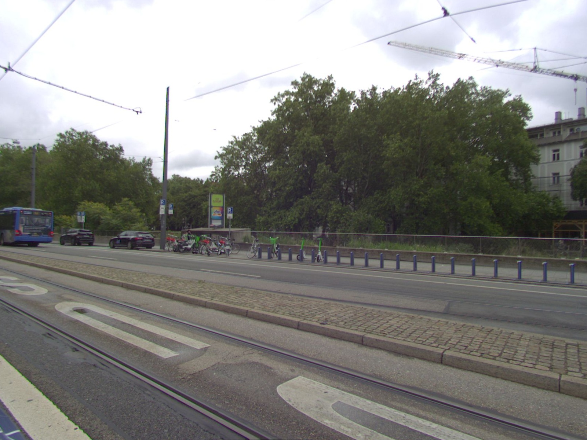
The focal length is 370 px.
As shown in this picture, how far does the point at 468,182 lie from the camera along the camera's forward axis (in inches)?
1629

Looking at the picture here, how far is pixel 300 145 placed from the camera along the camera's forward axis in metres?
48.4

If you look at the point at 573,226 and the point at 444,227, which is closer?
the point at 444,227

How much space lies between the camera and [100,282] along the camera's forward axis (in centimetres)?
915

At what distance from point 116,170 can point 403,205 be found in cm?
5424

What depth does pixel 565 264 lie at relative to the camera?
50.9 feet

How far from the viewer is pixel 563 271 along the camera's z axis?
15.2 m

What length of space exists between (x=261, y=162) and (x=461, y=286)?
4893 cm

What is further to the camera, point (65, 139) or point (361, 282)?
point (65, 139)

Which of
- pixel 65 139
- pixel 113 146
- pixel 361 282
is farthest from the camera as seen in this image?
pixel 113 146

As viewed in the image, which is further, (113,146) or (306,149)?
(113,146)

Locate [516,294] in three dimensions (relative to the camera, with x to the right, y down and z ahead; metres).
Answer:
(5.33, 1.75, 9.11)

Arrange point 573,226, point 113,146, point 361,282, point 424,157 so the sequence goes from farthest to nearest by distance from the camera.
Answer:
point 113,146
point 573,226
point 424,157
point 361,282

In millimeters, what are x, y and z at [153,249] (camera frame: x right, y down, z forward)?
(-11159, 2332, 28662)

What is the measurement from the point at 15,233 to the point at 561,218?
5799 cm

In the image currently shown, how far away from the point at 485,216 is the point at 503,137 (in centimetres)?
1882

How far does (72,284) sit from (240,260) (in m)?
10.6

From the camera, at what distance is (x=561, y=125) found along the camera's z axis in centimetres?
5643

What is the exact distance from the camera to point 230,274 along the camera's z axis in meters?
11.6

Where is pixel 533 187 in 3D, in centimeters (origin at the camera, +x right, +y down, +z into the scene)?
(3352, -436, 5317)

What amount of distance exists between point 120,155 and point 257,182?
26.6 m

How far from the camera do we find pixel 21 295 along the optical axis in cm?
727

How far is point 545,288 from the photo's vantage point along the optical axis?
10821mm
